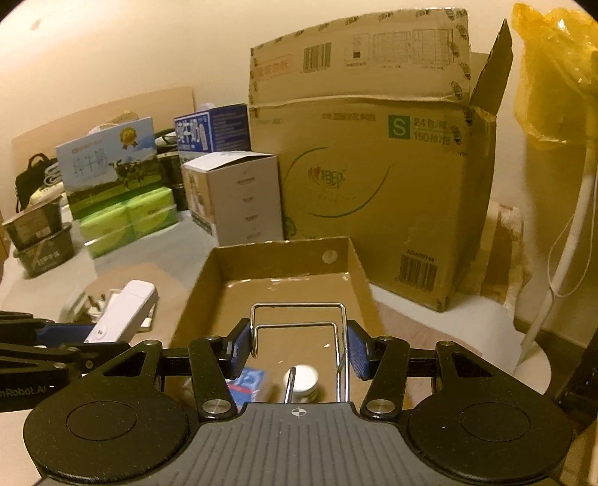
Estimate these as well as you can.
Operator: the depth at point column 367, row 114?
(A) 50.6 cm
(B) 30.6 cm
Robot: (B)
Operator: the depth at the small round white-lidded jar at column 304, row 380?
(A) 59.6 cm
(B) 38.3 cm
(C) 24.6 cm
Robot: (C)
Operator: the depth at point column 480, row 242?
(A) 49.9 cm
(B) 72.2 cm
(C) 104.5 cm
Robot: (A)
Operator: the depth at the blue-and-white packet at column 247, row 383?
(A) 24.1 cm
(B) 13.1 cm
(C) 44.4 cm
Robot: (A)
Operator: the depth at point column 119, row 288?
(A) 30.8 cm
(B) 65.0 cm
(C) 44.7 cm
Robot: (C)
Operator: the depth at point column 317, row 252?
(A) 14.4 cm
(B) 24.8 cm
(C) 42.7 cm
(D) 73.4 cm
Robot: (C)
